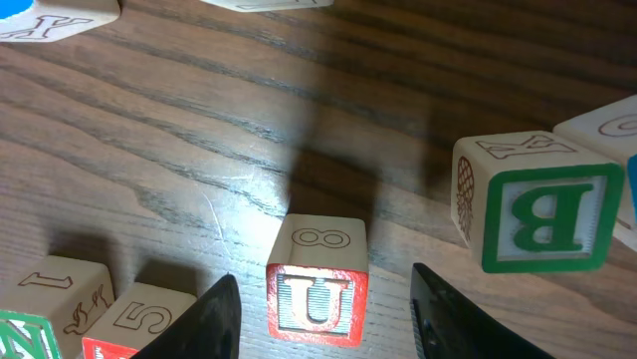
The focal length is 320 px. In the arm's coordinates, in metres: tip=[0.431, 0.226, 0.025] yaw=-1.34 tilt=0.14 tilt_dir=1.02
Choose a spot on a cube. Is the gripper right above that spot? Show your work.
Cube: at (535, 187)
Where the gripper would land: (314, 294)
Error right in the picture ~ 0.054 m
Error up in the picture ~ 0.037 m
Picture right, in the arm's axes = (cos(yaw), sin(yaw)) = (cos(-1.34), sin(-1.34)) = (0.229, -0.973)
Picture up, in the arm's axes = (-sin(yaw), cos(yaw)) = (0.973, 0.229)
Move = error right * picture right + error up * picture up = 0.054 * (0.229, -0.973) + 0.037 * (0.973, 0.229) = (0.048, -0.044) m
New position = tip + move = (0.431, 0.226) + (0.048, -0.044) = (0.479, 0.182) m
Distance to move = sqrt(0.048**2 + (-0.044)**2) = 0.065 m
Lined up (within 0.02 m)? 0.065 >= 0.02, so no
